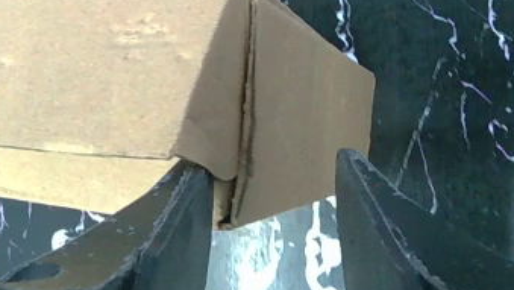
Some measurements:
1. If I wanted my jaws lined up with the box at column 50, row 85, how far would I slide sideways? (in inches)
About 2.3 in left, I think.
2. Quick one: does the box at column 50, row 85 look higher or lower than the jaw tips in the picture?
The box at column 50, row 85 is higher in the picture.
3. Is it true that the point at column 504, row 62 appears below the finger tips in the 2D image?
No.
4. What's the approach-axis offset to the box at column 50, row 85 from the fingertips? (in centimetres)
Around 1.7 cm to go.
